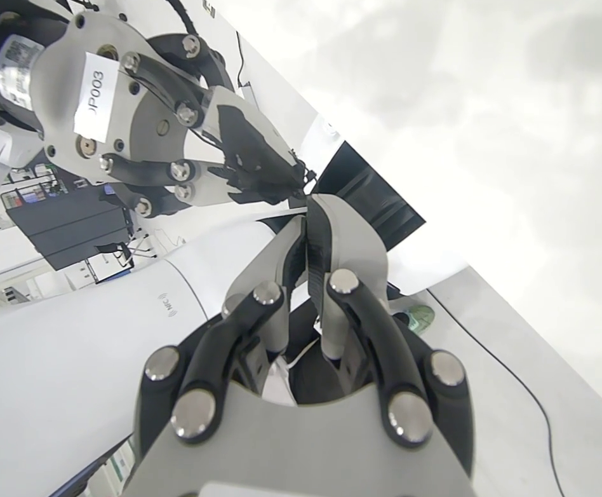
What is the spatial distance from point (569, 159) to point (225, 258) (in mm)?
468

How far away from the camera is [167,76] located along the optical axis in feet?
0.338

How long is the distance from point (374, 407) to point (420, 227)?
71.1 cm

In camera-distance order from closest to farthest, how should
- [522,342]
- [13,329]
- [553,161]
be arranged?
[553,161], [13,329], [522,342]

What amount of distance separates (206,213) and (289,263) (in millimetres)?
2794

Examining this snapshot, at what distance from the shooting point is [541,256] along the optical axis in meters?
0.276

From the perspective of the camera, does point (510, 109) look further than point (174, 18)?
No

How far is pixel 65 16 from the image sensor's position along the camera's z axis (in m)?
0.127

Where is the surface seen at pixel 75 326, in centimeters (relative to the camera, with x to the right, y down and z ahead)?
(-29.5, 9.9, 39.1)

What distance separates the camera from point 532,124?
230 mm

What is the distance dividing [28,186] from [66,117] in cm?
530.8

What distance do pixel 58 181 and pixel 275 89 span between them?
14.060 ft

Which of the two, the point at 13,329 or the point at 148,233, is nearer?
the point at 13,329

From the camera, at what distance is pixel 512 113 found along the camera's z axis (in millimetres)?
235

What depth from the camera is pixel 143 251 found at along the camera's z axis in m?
4.716

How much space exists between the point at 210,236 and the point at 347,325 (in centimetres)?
50.0

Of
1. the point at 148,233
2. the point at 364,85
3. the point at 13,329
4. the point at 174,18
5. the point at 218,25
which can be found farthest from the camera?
the point at 148,233

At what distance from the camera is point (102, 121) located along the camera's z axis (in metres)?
0.120

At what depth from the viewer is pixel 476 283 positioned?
1061 mm

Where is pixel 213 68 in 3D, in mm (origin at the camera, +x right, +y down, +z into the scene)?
(-38, -79, 114)

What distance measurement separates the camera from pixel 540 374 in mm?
1052

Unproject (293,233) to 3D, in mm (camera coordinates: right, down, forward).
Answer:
(-3, -7, 111)

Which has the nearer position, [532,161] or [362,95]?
[532,161]
